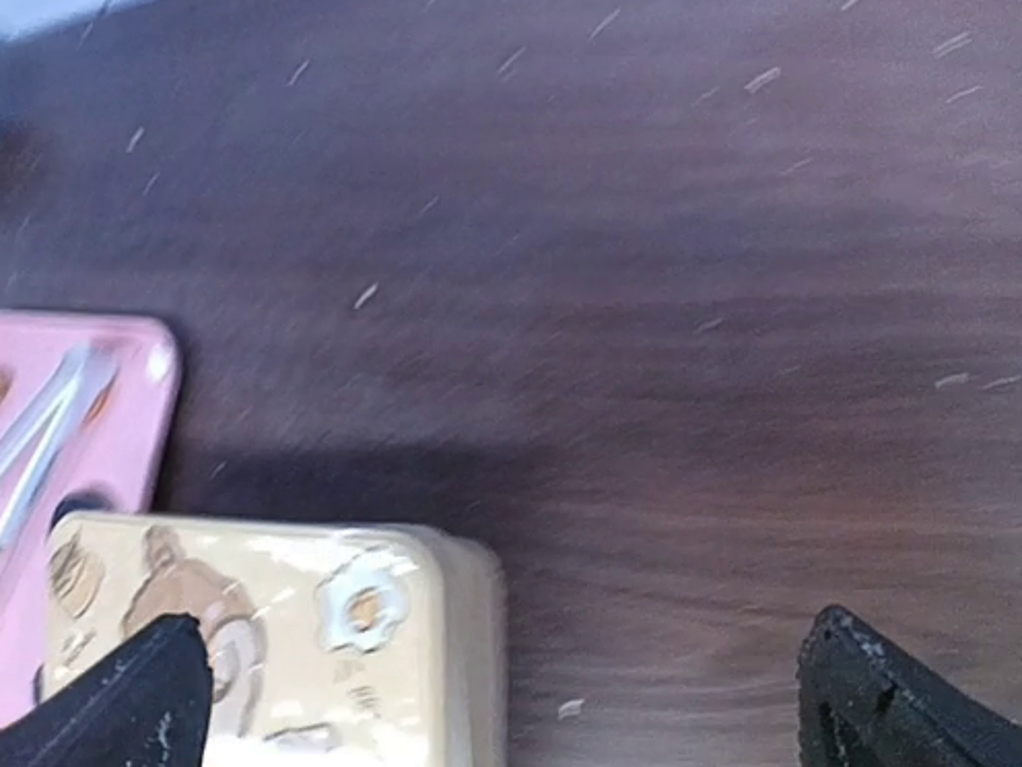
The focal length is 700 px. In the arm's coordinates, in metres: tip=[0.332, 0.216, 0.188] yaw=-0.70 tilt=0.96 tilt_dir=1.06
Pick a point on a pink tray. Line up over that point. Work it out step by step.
Pink tray: at (112, 458)
Where the gripper would land: (622, 653)
Error right in the image ≈ -0.262 m
Error up in the image ≈ 0.091 m
Image right, in the arm's axes = (cos(yaw), sin(yaw)) = (cos(-0.70), sin(-0.70)) = (0.765, -0.644)
Image up, in the arm's axes = (-sin(yaw), cos(yaw)) = (0.644, 0.765)
Move = error right · image right + error up · image up = -0.262 · (0.765, -0.644) + 0.091 · (0.644, 0.765) = (-0.142, 0.238) m
Target = tip + move = (0.332, 0.216) + (-0.142, 0.238) = (0.190, 0.454) m
Length of the move = √((-0.142)² + 0.238²) = 0.277 m
Lined up before moving (within 0.02 m)? 0.277 ≥ 0.02, so no
